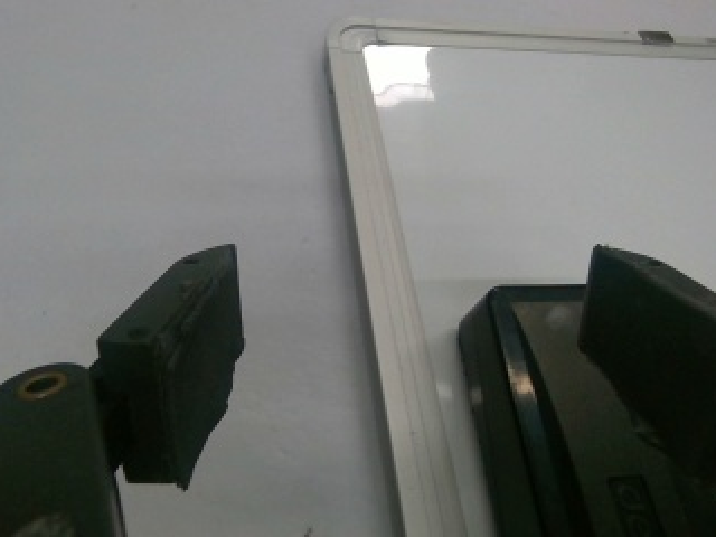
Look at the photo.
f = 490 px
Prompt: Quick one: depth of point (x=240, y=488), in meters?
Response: Around 0.136 meters

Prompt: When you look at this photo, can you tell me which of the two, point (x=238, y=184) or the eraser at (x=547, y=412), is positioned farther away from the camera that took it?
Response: Point (x=238, y=184)

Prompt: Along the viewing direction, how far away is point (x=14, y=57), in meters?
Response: Around 0.207 meters

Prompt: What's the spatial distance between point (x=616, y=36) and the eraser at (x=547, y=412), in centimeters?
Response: Around 22.5 centimeters

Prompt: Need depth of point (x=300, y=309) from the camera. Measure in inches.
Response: Around 6.5 inches

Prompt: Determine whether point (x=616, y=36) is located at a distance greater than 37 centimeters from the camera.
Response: No

